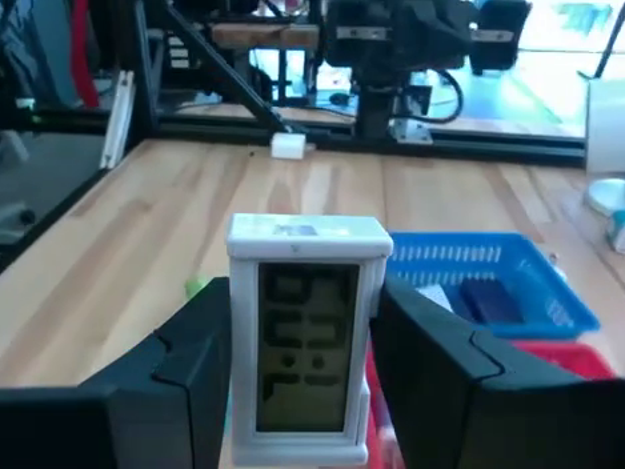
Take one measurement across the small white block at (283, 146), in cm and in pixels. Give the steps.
True size: about 5.0 cm
Edges: (271, 146), (305, 146)
Size in the image = 305 - 271 = 34 px
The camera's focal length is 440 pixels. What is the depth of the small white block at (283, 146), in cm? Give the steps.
Distance = focal length * true size / size in the image = 440 * 5.0 / 34 = 64.7 cm
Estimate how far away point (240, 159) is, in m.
0.636
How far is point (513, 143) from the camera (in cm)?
65.0
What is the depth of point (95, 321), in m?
0.367
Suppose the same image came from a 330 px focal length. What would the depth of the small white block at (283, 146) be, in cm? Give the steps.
Distance = focal length * true size / size in the image = 330 * 5.0 / 34 = 48.5 cm
